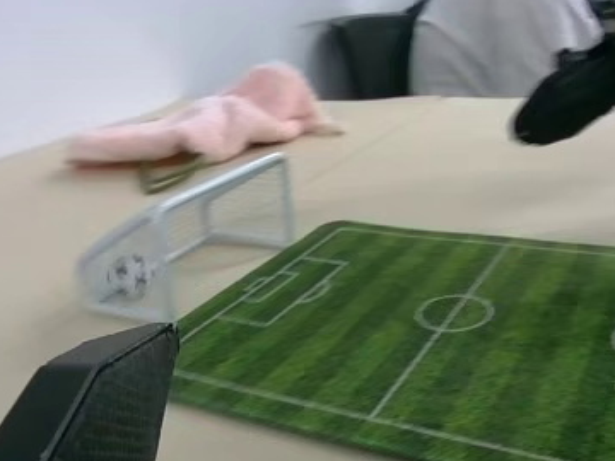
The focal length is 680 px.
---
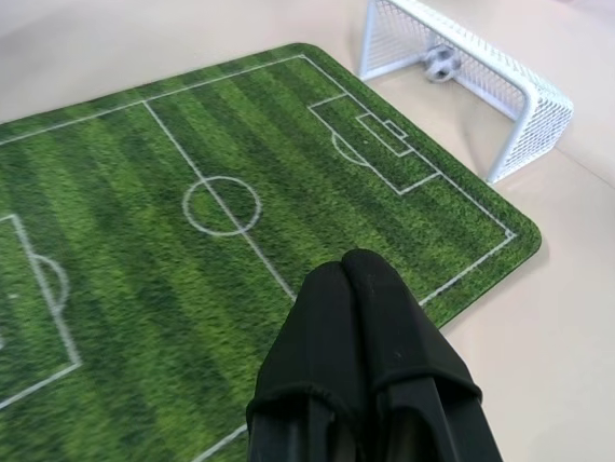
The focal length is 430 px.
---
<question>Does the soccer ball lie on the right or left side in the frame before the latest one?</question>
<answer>left</answer>
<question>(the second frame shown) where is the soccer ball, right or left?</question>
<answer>right</answer>
